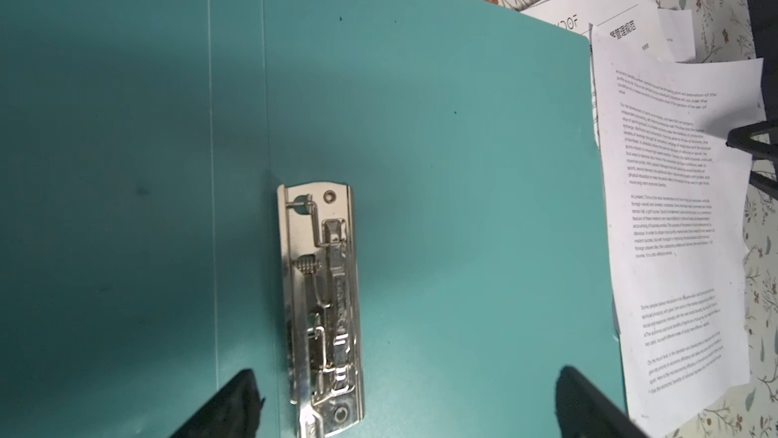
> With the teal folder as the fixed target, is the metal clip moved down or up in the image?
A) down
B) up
B
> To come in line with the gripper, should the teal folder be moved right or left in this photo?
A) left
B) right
B
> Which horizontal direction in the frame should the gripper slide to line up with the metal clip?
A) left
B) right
A
